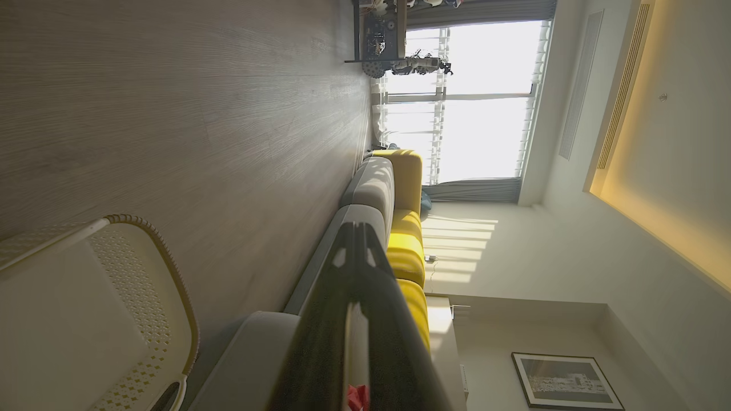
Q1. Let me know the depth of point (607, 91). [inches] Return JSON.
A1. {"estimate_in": 114.2}

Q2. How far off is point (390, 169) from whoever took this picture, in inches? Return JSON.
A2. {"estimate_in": 109.2}

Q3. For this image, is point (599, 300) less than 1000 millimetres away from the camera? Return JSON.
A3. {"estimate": false}

